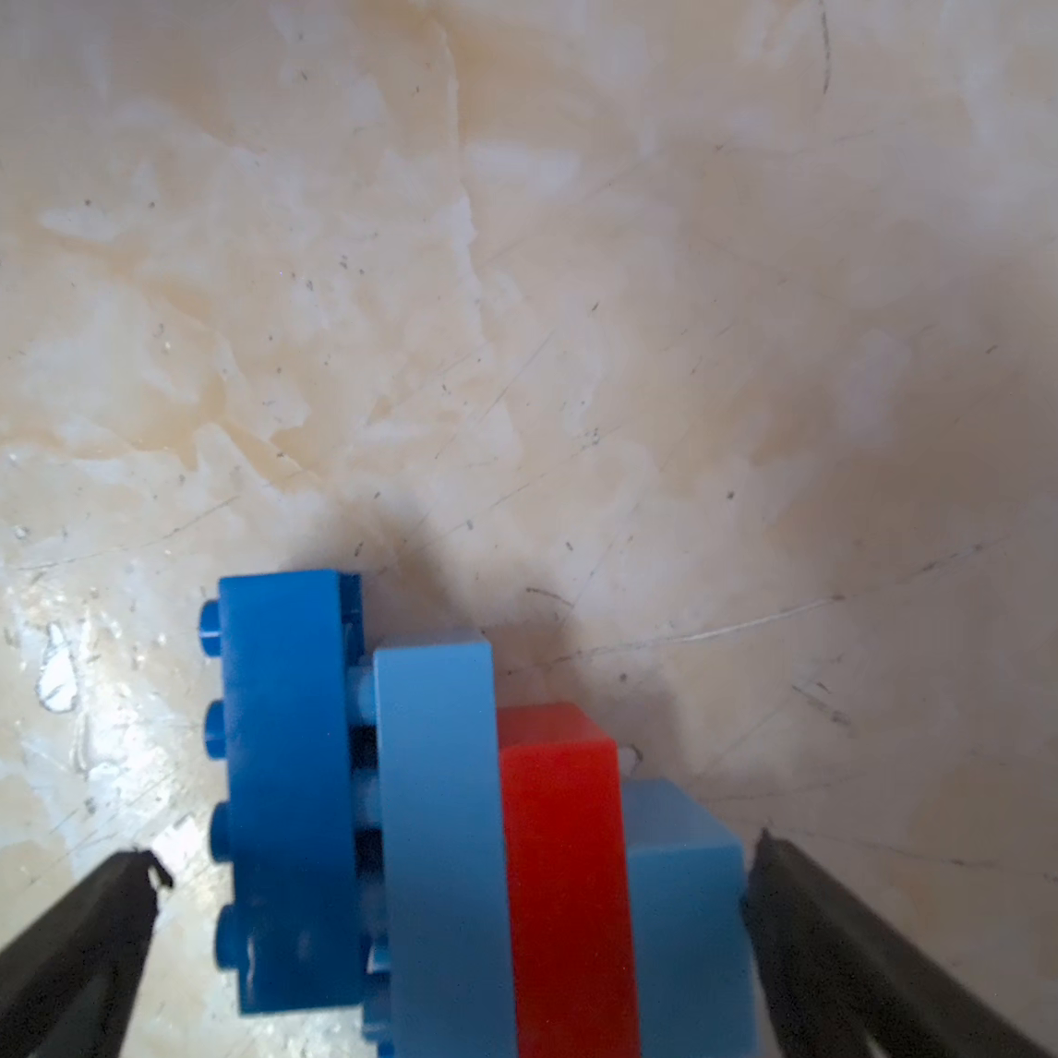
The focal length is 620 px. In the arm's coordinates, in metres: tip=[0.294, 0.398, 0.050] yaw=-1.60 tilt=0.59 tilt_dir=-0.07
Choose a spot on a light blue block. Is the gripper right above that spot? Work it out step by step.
Light blue block: at (443, 815)
Going straight down, the gripper lands at: (446, 892)
Offset right in the picture ~ 0.000 m
Offset up in the picture ~ 0.011 m
Picture right, in the arm's axes = (cos(yaw), sin(yaw)) = (cos(-1.60), sin(-1.60)) = (-0.029, -1.000)
Picture up, in the arm's axes = (-sin(yaw), cos(yaw)) = (1.000, -0.029)
Move = offset right * picture right + offset up * picture up = 0.000 * (-0.029, -1.000) + 0.011 * (1.000, -0.029) = (0.011, 0.000) m
New position = tip + move = (0.294, 0.398) + (0.011, 0.000) = (0.305, 0.398) m
Distance to move = sqrt(0.011**2 + 0.000**2) = 0.011 m
Lined up (within 0.02 m)? 0.011 < 0.02, so yes
